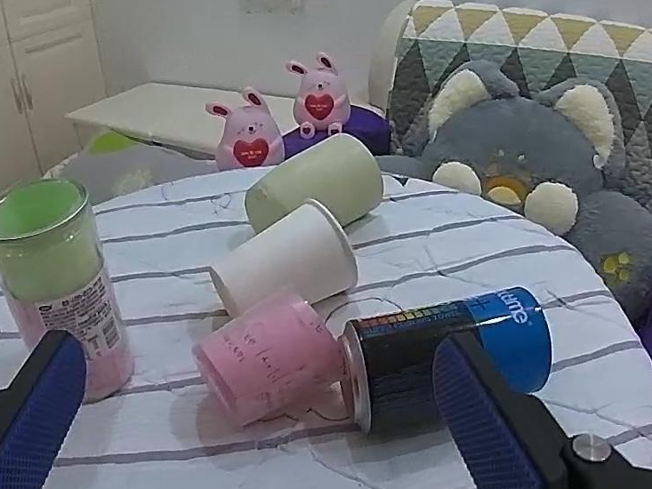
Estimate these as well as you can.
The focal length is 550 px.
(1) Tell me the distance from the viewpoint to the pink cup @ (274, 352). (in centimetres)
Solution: 29.0 cm
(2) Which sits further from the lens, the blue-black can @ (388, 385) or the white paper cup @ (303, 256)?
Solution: the white paper cup
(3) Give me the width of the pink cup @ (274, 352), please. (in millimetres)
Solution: 71 mm
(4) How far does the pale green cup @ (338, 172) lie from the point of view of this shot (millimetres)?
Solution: 467 mm
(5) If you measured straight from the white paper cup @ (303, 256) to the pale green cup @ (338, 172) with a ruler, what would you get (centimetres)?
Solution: 11.9 cm
